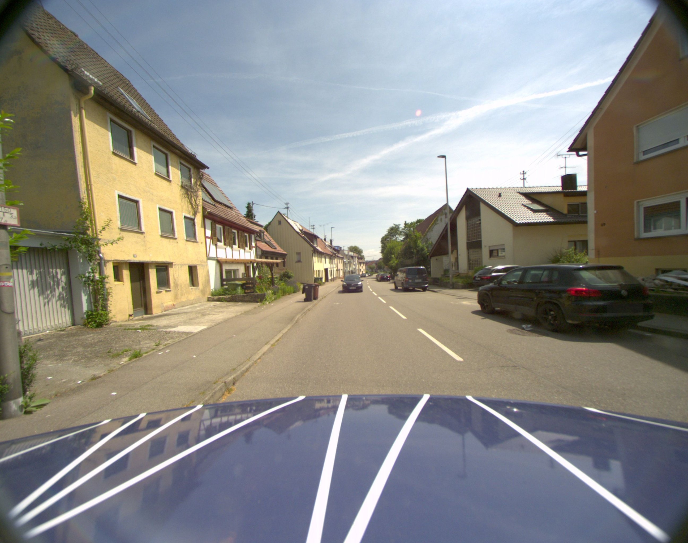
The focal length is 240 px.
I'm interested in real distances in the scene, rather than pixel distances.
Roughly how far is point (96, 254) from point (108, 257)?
2.00 feet

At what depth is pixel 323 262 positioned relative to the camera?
37674 mm

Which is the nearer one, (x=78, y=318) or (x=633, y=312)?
(x=633, y=312)

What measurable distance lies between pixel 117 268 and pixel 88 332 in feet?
7.01

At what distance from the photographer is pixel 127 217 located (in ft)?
28.6

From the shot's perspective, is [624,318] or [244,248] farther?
[244,248]

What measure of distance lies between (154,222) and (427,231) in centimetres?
3312

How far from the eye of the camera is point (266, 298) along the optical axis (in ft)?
40.5

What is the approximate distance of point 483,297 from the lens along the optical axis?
28.3 ft

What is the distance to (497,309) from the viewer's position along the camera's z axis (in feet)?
25.2

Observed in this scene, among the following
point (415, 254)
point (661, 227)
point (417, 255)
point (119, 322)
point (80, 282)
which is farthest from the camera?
point (417, 255)

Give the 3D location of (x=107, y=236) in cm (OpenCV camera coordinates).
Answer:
(-743, -118, 755)

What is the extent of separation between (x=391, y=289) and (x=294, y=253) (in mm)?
13224

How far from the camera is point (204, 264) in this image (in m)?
12.5

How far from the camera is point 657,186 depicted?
8.43 metres

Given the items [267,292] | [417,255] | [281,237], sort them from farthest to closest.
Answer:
[417,255] > [281,237] > [267,292]

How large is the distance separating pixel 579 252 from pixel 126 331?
1035 inches

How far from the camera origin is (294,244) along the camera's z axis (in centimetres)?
2955

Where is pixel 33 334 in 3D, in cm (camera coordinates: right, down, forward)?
(-743, 144, 576)

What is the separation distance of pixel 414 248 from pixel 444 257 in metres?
5.08

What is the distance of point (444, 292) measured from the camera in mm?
17360

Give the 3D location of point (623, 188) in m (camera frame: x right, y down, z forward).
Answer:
(10.80, -3.34, 9.39)

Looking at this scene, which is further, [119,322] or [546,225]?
[546,225]
